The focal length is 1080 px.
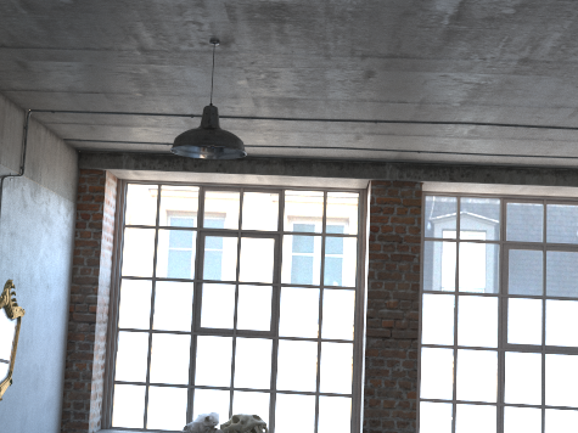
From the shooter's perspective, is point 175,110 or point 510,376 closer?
point 175,110

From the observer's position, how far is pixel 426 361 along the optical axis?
12.3 m

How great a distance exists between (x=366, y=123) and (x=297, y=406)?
4.03 meters

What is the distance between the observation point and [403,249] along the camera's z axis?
1167 cm

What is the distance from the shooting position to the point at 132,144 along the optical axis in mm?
11252

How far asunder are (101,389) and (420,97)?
221 inches

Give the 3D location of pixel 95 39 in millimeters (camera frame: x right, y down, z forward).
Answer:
(-1303, -1192, 7169)

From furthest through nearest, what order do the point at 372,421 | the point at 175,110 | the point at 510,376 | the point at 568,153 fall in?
the point at 510,376 > the point at 372,421 > the point at 568,153 > the point at 175,110

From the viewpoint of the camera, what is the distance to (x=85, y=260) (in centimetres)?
1176

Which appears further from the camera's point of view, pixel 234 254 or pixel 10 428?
pixel 234 254

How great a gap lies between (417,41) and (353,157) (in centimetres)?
459

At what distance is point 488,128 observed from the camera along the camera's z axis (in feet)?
31.6

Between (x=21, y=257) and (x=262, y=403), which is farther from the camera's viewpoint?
(x=262, y=403)

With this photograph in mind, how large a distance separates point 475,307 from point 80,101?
540 cm

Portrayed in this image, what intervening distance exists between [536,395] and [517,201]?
2177 millimetres

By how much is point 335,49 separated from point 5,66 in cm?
259

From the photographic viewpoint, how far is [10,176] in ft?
30.1

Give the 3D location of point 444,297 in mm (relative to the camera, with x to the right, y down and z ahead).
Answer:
(1755, 911, 12382)

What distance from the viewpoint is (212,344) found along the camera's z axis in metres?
12.4

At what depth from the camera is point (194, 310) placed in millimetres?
12421

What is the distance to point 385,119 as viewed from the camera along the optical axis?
31.0ft

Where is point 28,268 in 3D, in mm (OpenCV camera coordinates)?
(-2436, 485, 10001)

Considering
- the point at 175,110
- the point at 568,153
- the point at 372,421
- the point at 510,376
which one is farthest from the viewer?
the point at 510,376
